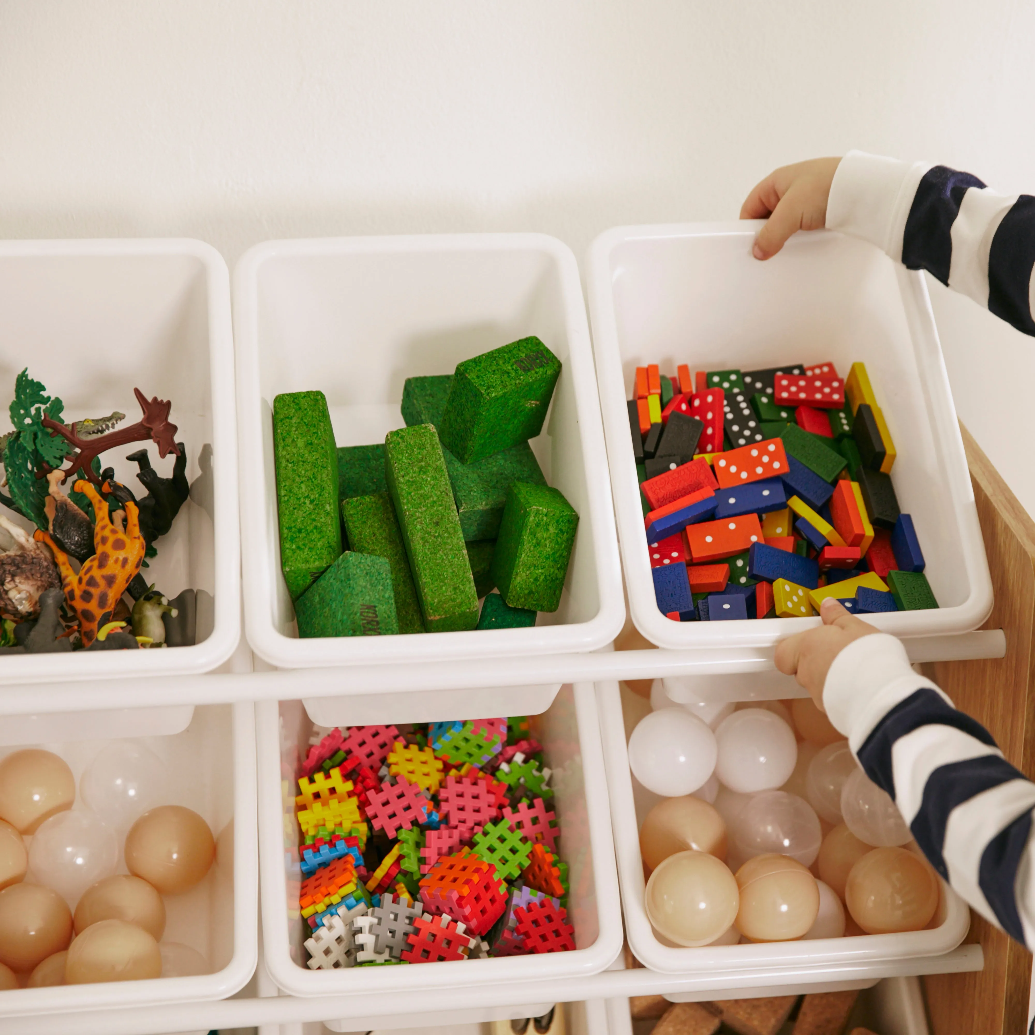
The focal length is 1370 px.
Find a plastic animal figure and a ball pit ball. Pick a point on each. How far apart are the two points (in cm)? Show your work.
Plastic animal figure: at (100, 566), depth ≈ 82.1 cm
Ball pit ball: at (692, 899), depth ≈ 79.7 cm
Difference in the image plane ≈ 40.2 cm
Depth difference = 82.1 − 79.7 = 2.4 cm
Total distance = √(difference in the image plane² + depth difference²) = √(40.2² + 2.4²) = 40.3 cm
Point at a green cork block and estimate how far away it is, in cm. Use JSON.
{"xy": [304, 487], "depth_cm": 82.6}
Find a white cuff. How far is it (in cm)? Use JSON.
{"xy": [869, 685], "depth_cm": 73.4}
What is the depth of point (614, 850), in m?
0.854
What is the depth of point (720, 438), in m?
0.936
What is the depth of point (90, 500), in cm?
85.5
